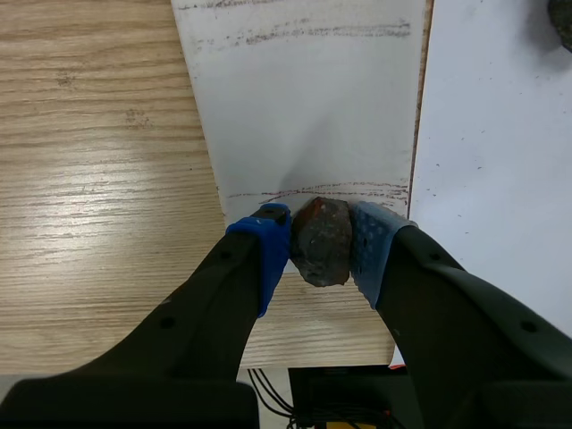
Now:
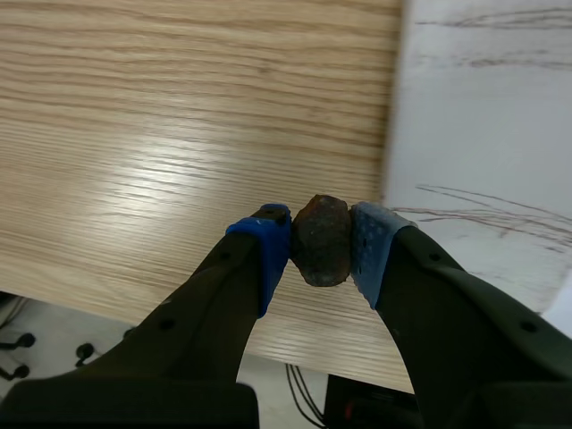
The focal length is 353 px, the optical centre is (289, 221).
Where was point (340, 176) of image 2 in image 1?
[181, 175]
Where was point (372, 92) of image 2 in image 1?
[181, 85]
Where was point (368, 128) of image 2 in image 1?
[190, 121]
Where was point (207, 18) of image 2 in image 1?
out of view
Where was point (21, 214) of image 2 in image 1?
out of view
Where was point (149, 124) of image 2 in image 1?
out of view
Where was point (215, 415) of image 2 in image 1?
on the gripper
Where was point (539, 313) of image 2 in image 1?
hidden
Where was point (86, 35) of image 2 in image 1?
out of view
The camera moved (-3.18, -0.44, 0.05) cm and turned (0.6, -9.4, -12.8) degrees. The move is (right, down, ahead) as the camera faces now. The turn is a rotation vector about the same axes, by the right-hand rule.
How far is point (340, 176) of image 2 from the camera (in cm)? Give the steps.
In image 1: (181, 175)
Lens distortion: small
With the camera's turn undone = (181, 175) rotated by (-0.6, 9.4, 12.8) degrees = (253, 164)
Disparity in x = 253 − 340 = -87 px
Pixels from centre = 253 − 289 = -36 px
Depth = (focal length × move right − pixels from centre × move ahead) ÷ disparity = (353 × (-3.18) − (-36) × 0.05) ÷ (-87) = (-1122.54 − (-1.8)) ÷ (-87) = -1120.74 ÷ (-87) = 12.9 cm
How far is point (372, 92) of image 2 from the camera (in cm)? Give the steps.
In image 1: (181, 85)
Lens distortion: small
With the camera's turn undone = (181, 85) rotated by (-0.6, 9.4, 12.8) degrees = (273, 79)
Disparity in x = 273 − 372 = -99 px
Pixels from centre = 273 − 289 = -16 px
Depth = (focal length × move right − pixels from centre × move ahead) ÷ disparity = (353 × (-3.18) − (-16) × 0.05) ÷ (-99) = (-1122.54 − (-0.8)) ÷ (-99) = -1121.74 ÷ (-99) = 11.3 cm
